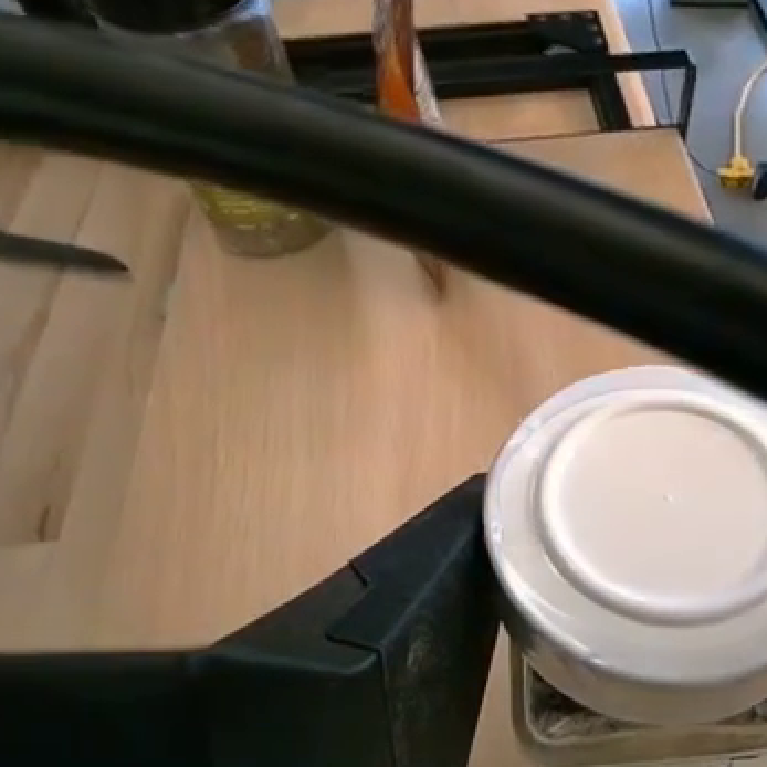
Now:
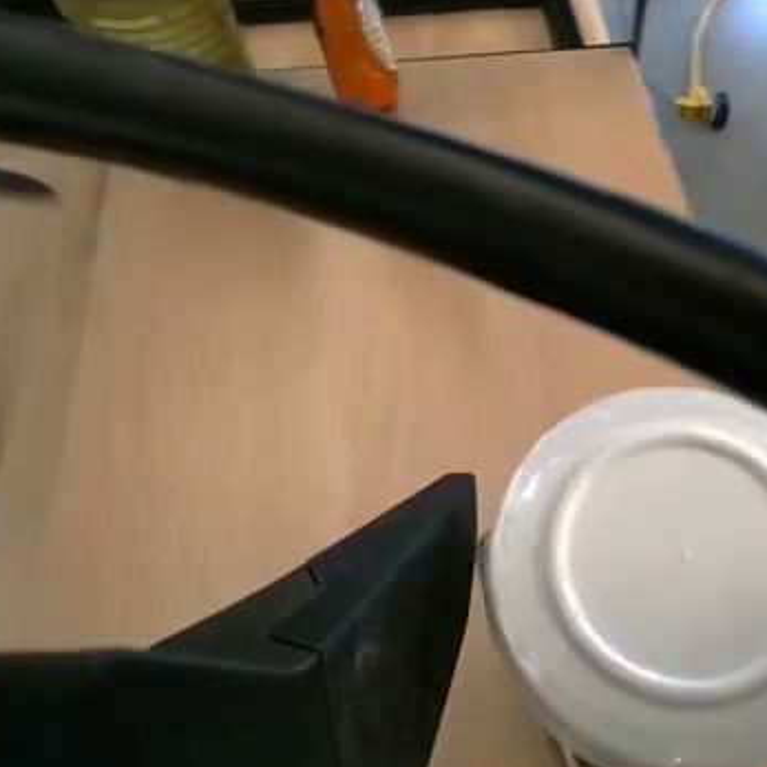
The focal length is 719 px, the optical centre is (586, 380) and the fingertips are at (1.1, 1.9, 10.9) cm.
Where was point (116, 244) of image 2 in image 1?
[180, 312]
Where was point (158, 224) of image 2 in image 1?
[223, 293]
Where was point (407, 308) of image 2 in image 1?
[459, 361]
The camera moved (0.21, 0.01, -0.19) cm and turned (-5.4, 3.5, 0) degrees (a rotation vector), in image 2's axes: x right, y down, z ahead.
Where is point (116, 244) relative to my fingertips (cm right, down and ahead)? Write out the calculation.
In image 1: (180, 312)
Lens distortion: small
With the camera's turn undone = (180, 312) rotated by (5.4, -3.5, 0) degrees = (114, 239)
Disparity in y = 239 - 244 = -5 px, too small to triangulate
Depth by eye ≈ 22.9 cm
Right of the camera ≈ -15.2 cm
Down from the camera ≈ -4.4 cm
From the fingertips = (right, down, depth) - fingertips = (-15.2, -4.4, 22.9) - (1.1, 1.9, 10.9) = (-16.3, -6.3, 12.0) cm
Between the fingers? no
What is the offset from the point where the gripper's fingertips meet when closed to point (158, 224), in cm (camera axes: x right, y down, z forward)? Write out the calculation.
In image 1: (223, 293)
Lens distortion: small
With the camera's turn undone = (223, 293) rotated by (5.4, -3.5, 0) degrees = (159, 219)
Disparity in y = 219 - 224 = -5 px, too small to triangulate
Depth by eye ≈ 23.4 cm
Right of the camera ≈ -14.1 cm
Down from the camera ≈ -5.1 cm
From the fingertips = (right, down, depth) - fingertips = (-14.1, -5.1, 23.4) - (1.1, 1.9, 10.9) = (-15.2, -7.0, 12.5) cm
Between the fingers? no
